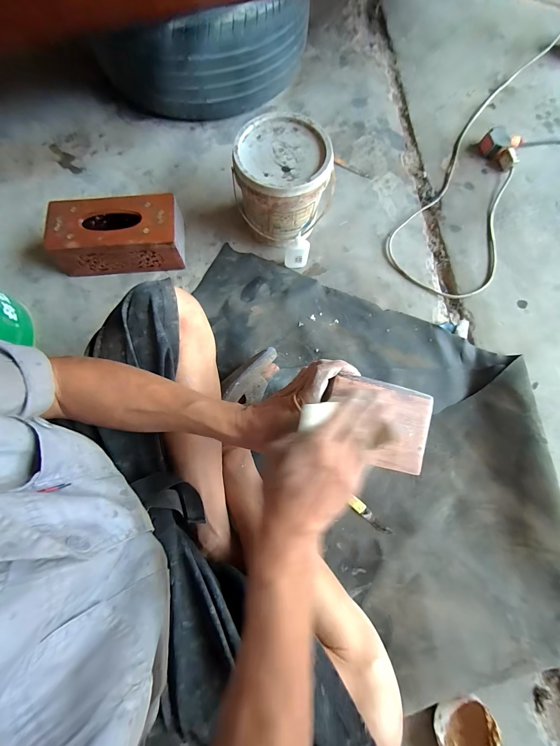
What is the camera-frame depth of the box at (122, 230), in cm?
64.1
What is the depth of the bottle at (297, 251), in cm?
65.8
